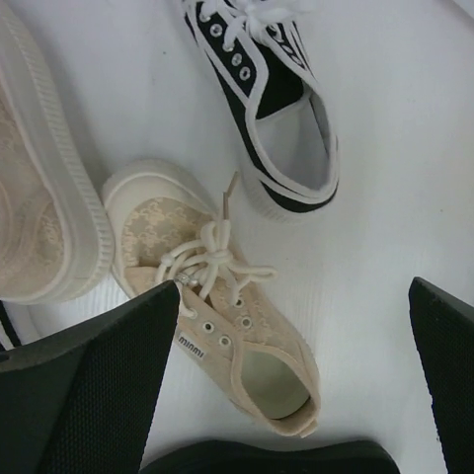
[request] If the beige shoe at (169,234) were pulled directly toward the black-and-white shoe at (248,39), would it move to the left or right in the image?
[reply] right
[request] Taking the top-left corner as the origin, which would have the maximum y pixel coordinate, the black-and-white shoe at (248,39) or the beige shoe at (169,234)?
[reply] the beige shoe
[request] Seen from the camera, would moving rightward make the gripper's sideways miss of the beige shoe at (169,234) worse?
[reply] yes
